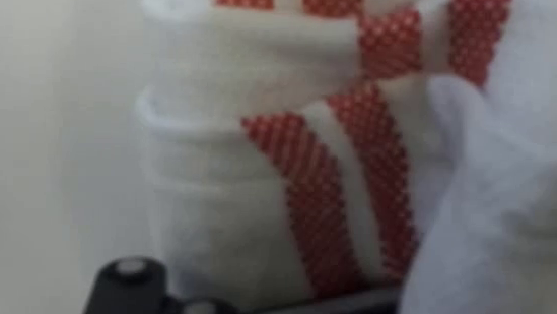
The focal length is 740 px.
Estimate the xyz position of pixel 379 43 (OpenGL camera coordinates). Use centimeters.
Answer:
(1.7, 1.9, -12.5)

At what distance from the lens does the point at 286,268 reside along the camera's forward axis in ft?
0.447

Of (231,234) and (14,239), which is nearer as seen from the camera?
(231,234)

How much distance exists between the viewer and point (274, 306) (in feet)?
0.452

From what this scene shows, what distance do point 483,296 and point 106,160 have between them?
9.3 cm

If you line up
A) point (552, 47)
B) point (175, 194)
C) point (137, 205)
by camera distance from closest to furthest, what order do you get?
point (552, 47) < point (175, 194) < point (137, 205)

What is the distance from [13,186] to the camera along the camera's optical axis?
16.9 centimetres

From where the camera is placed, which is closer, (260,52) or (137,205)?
(260,52)

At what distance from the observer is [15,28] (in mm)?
166

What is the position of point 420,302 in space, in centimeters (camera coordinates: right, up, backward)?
(2.2, -2.3, -11.5)

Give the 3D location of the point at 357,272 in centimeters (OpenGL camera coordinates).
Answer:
(1.5, -2.2, -13.8)

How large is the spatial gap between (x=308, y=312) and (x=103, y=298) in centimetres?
3.6

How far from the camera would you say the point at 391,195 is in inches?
5.26

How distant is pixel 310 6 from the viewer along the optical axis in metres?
0.126

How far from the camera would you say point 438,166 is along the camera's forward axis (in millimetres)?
130

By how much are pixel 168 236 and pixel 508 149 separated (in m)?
0.062

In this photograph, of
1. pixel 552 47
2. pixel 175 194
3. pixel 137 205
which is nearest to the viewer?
pixel 552 47

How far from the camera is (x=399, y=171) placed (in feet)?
0.434

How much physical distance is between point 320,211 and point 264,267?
1.5cm

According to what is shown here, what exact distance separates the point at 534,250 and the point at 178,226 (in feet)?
0.200

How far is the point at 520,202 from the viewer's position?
0.104 m

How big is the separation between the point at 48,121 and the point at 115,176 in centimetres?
1.9

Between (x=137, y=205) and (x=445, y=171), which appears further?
(x=137, y=205)
